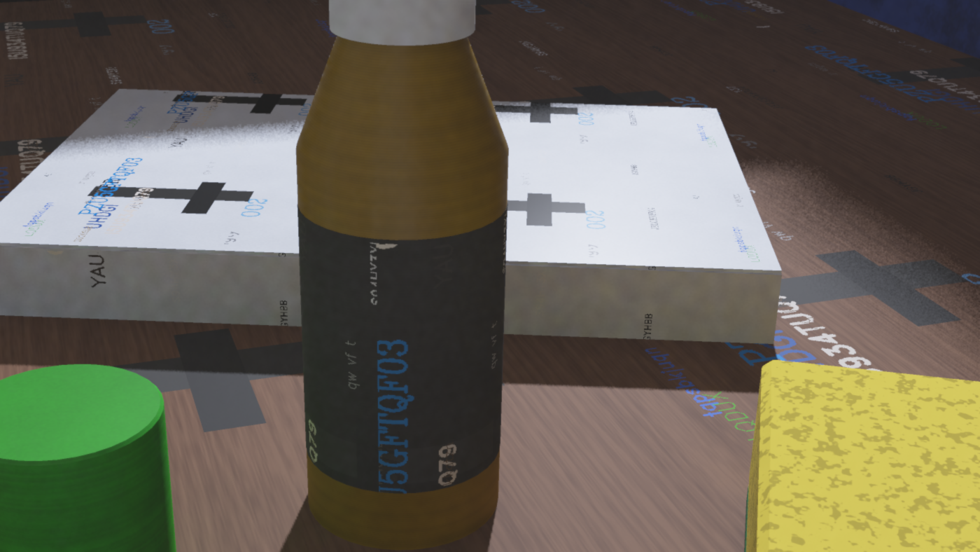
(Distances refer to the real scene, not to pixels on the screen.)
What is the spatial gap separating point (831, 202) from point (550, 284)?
16.6 centimetres

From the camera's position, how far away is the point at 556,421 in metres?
0.360

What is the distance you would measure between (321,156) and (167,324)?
5.97 inches

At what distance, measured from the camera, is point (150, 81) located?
0.651 meters

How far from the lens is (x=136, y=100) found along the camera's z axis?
21.27 inches

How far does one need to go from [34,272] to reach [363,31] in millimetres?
183

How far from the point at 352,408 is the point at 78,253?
0.147m

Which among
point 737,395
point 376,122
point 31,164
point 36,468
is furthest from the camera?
point 31,164

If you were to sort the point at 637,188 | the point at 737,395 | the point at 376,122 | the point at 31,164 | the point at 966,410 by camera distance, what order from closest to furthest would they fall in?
the point at 376,122 → the point at 966,410 → the point at 737,395 → the point at 637,188 → the point at 31,164

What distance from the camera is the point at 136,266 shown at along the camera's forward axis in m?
0.403

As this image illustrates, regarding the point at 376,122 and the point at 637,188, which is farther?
the point at 637,188

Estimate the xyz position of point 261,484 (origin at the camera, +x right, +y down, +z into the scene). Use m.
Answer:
(-0.055, 0.050, 0.329)

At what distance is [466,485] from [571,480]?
1.50 inches

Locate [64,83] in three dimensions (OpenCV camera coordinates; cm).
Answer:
(-20.3, -9.2, 64.6)

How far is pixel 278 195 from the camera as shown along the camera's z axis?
0.445 m

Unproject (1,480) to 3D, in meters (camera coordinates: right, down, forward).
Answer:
(-0.091, 0.038, 0.251)

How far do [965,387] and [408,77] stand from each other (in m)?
0.141

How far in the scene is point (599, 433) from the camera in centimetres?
35.5

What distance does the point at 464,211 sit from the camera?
27.7cm

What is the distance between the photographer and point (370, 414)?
29.2cm

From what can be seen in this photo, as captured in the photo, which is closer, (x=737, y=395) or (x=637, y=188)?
(x=737, y=395)

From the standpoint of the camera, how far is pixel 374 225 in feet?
0.899

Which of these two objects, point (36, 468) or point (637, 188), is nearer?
point (36, 468)
